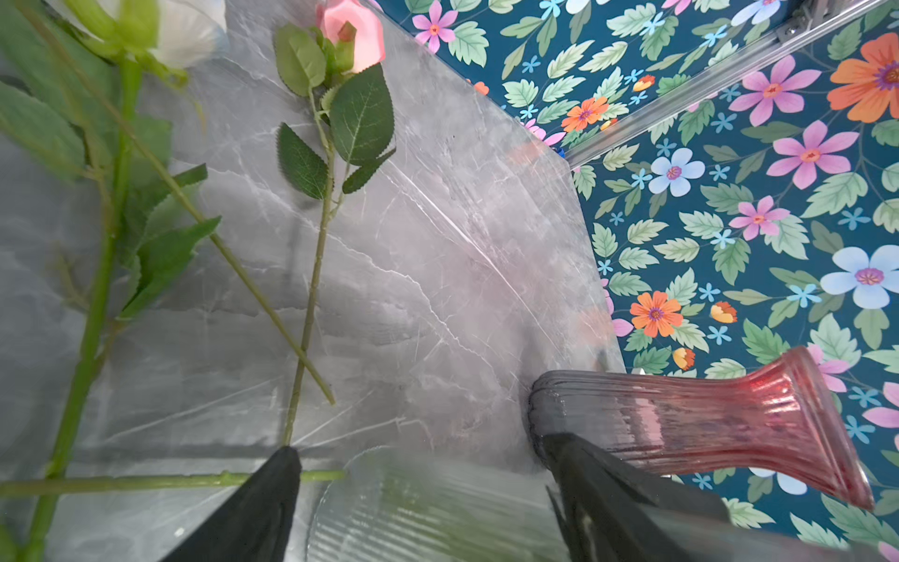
> What is the separation between the fingertips and the pink rose at pixel <357, 18> in cm?
about 28.2 centimeters
> Please report the left/right offset of the green stem at pixel <63, 486> from the gripper. (Unit: cm)
left: 13.7 centimeters
> Give the along-axis distance from the fingertip plane to the green stem at pixel <63, 486>. (Unit: cm)
about 0.9 centimeters
